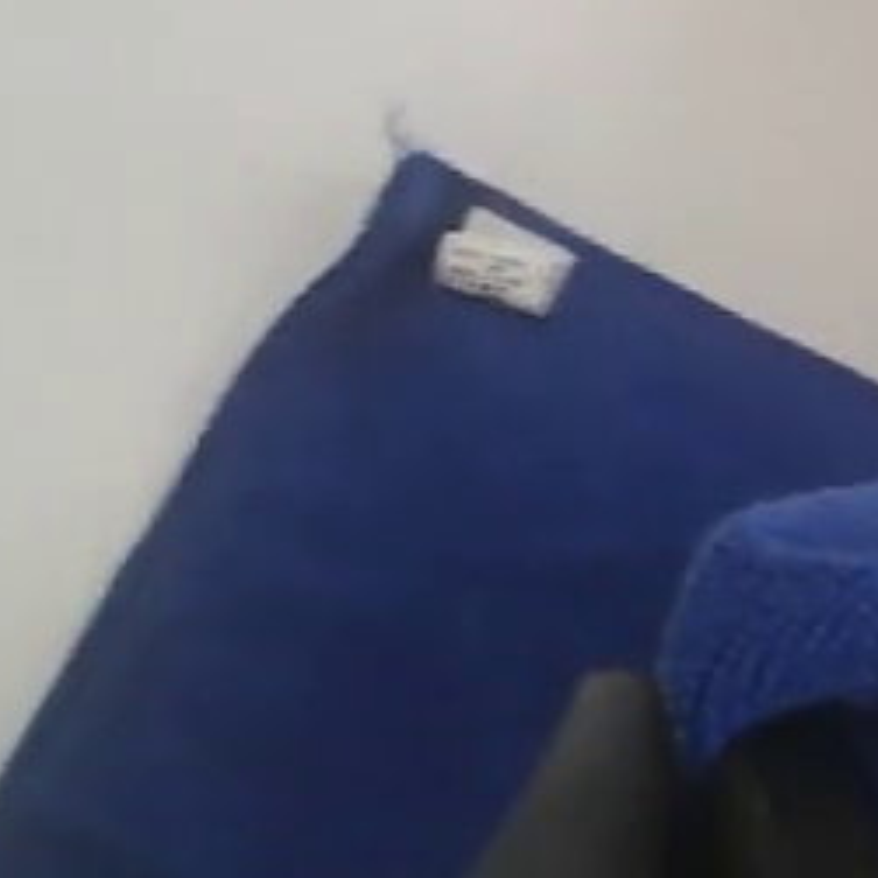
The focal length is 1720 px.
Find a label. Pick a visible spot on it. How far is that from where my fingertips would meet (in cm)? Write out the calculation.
Where the fingertips would meet: at (673, 830), depth: about 12.0 cm
Label: at (501, 267), depth: about 39.0 cm
Forward = object depth - fingertip depth = 39.0 - 12.0 = 27.0 cm
Right of the fingertips: about -4.0 cm
Down from the fingertips: about -5.6 cm
Total distance = sqrt(forward^2 + right^2 + down^2) = sqrt(27.0^2 + (-4.0)^2 + (-5.6)^2) = 27.9 cm
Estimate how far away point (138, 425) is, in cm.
37.3
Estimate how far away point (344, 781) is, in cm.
34.4
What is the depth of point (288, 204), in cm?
39.6
